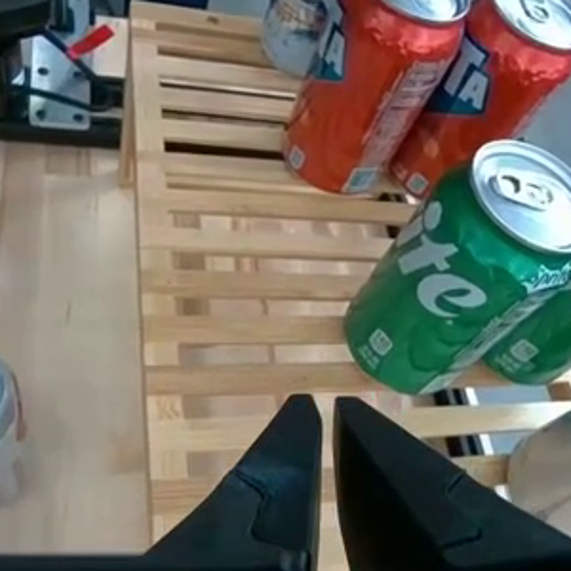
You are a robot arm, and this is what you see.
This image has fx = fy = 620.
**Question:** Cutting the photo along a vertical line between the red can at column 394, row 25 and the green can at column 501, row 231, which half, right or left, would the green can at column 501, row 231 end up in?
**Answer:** Right

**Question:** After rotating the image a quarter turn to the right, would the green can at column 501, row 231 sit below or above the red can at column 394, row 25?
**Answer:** Below

